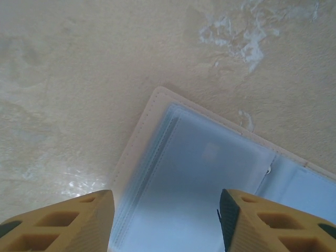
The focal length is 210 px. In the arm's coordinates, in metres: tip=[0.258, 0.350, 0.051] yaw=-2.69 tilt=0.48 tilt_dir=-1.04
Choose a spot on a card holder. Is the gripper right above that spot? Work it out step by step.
Card holder: pixel (210, 158)
Spot straight below the gripper: (170, 180)
Offset right in the picture: about 0.024 m
Offset up in the picture: about 0.014 m
Picture right, in the arm's axes = (cos(yaw), sin(yaw)) = (cos(-2.69), sin(-2.69)) = (-0.900, -0.436)
Picture up, in the arm's axes = (-sin(yaw), cos(yaw)) = (0.436, -0.900)
Move = offset right * picture right + offset up * picture up = 0.024 * (-0.900, -0.436) + 0.014 * (0.436, -0.900) = (-0.015, -0.023) m
Target = tip + move = (0.258, 0.350) + (-0.015, -0.023) = (0.243, 0.327) m
Distance to move = sqrt((-0.015)^2 + (-0.023)^2) = 0.027 m
Lined up (within 0.02 m)? 0.027 >= 0.02, so no
